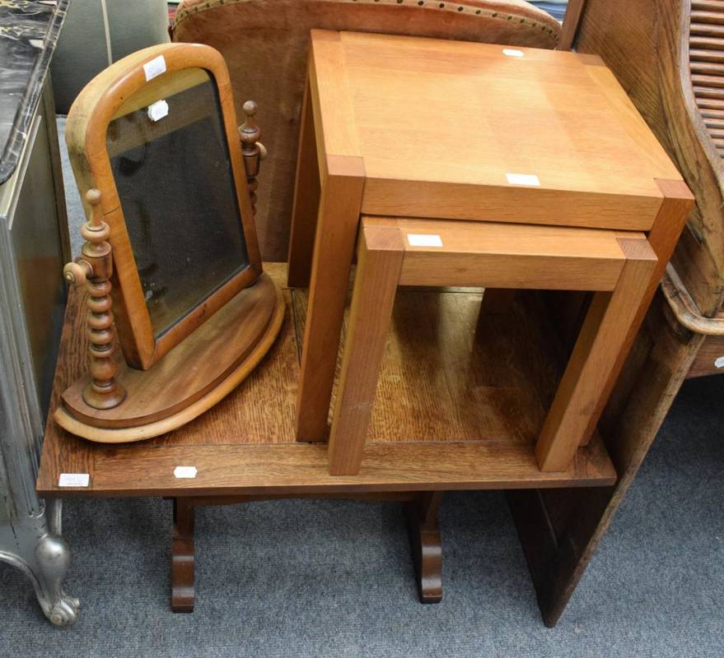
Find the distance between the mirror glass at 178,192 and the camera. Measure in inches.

73.3 in

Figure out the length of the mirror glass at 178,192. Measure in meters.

0.340 m

